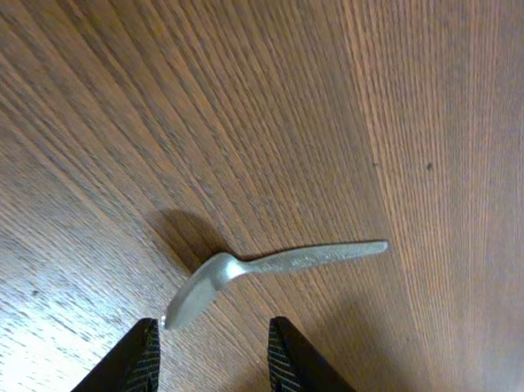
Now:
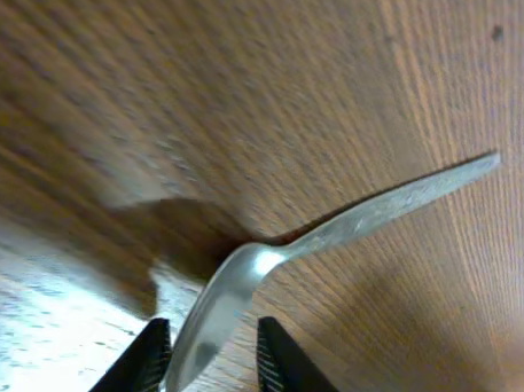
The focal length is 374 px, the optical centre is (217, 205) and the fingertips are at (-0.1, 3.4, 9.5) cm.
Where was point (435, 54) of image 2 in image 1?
[397, 173]
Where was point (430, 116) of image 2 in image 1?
[392, 204]
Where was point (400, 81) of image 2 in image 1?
[378, 184]
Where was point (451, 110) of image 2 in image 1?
[404, 202]
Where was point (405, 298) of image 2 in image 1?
[369, 320]
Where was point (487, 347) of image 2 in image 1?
[427, 384]
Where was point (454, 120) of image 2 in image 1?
[406, 209]
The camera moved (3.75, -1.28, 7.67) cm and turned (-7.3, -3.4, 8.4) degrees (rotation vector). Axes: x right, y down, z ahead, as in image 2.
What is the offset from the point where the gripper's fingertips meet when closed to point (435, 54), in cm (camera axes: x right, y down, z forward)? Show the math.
In image 1: (397, 173)
Lens distortion: small
Corrected for the turn = (397, 173) rotated by (7.3, 3.4, -8.4) degrees = (419, 93)
Parallax in y = 93 − 54 = 39 px
Pixels from centre = 93 − 205 = -112 px
Depth = (focal length × move down − pixels from centre × move ahead) ÷ parallax = (374 × (-1.28) − (-112) × 7.67) ÷ 39 = (-478.72 − (-859.04)) ÷ 39 = 380.32 ÷ 39 = 9.8 cm
Right of the camera = (x − centre x) × depth ÷ focal length = (435 − 217) × 9.8 ÷ 374 = 5.7 cm
Down from the camera = (y − centre y) × depth ÷ focal length = (54 − 205) × 9.8 ÷ 374 = -4.0 cm
From the fingertips = (right, down, depth) − fingertips = (5.7, -4.0, 9.8) − (-0.1, 3.4, 9.5) = (5.8, -7.4, 0.3) cm
Between the fingers? no
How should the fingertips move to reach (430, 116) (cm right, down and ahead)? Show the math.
In image 1: (392, 204)
Lens distortion: small
Corrected for the turn = (392, 204) rotated by (7.3, 3.4, -8.4) degrees = (417, 127)
Parallax in x = 417 − 430 = -13 px
Pixels from centre = 417 − 217 = 200 px
Depth = (focal length × move right − pixels from centre × move ahead) ÷ parallax = (374 × 3.75 − 200 × 7.67) ÷ (-13) = (1402.5 − 1534) ÷ (-13) = -131.5 ÷ (-13) = 10.1 cm
Right of the camera = (x − centre x) × depth ÷ focal length = (430 − 217) × 10.1 ÷ 374 = 5.8 cm
Down from the camera = (y − centre y) × depth ÷ focal length = (116 − 205) × 10.1 ÷ 374 = -2.4 cm
From the fingertips = (right, down, depth) − fingertips = (5.8, -2.4, 10.1) − (-0.1, 3.4, 9.5) = (5.9, -5.8, 0.6) cm
Between the fingers? no
